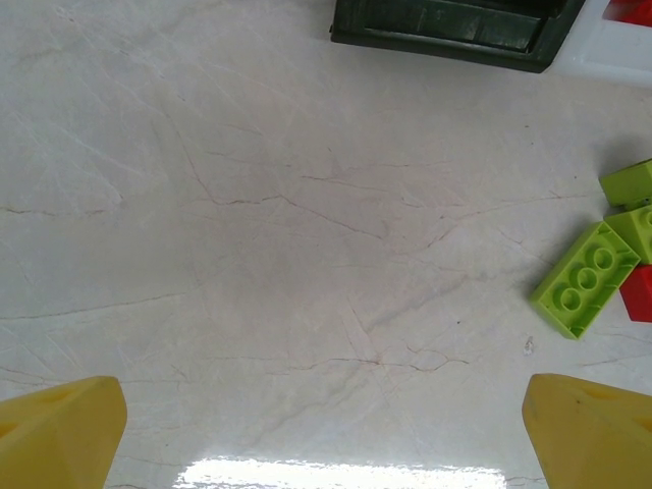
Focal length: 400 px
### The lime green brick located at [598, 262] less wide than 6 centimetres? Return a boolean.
true

